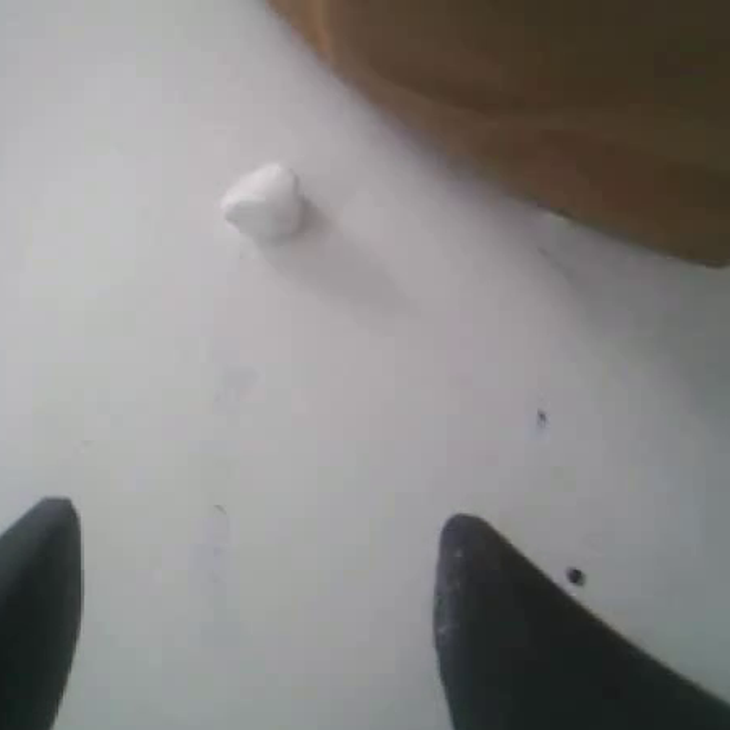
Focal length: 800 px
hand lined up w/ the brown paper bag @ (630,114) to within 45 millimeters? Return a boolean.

false

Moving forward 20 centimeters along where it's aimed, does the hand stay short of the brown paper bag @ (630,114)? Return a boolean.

false

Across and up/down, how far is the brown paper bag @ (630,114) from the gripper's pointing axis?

right by 84 millimeters, up by 59 millimeters

